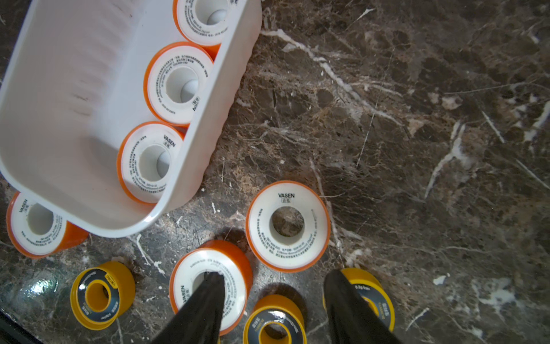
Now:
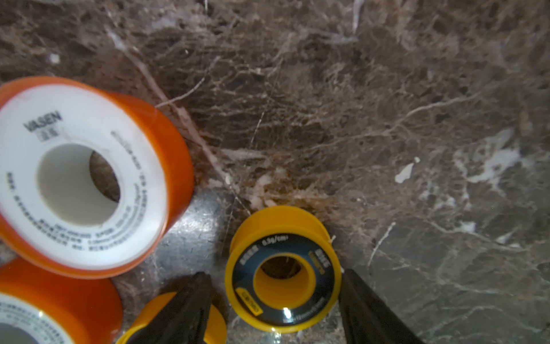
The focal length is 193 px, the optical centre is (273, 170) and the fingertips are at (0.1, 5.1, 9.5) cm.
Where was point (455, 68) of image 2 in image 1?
[476, 234]
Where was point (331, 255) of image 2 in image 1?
[391, 310]
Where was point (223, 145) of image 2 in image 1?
[342, 226]
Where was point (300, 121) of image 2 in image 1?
[386, 229]
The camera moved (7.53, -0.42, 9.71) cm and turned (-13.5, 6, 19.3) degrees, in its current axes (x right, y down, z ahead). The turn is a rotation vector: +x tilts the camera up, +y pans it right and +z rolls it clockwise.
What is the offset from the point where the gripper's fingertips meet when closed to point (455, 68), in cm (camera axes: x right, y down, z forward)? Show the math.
Match in image 1: (476, 234)
Lens distortion: small, but non-square pixels can throw off triangulation
Depth by eye ≈ 8.9 cm
Right of the camera ≈ 8.4 cm
Down from the camera ≈ -4.4 cm
Offset = (right, down, depth) - fingertips = (8.4, -4.4, 8.9) - (0.1, 5.1, 9.5) = (8.3, -9.5, -0.6) cm
Would closing now pinch that exact spot? no
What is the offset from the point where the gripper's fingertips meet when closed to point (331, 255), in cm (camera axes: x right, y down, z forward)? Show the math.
Match in image 1: (391, 310)
Lens distortion: small, but non-square pixels can throw off triangulation
Depth by eye ≈ 8.7 cm
Right of the camera ≈ 2.6 cm
Down from the camera ≈ 3.6 cm
Offset = (right, down, depth) - fingertips = (2.6, 3.6, 8.7) - (0.1, 5.1, 9.5) = (2.5, -1.5, -0.8) cm
Would closing now pinch that exact spot? maybe
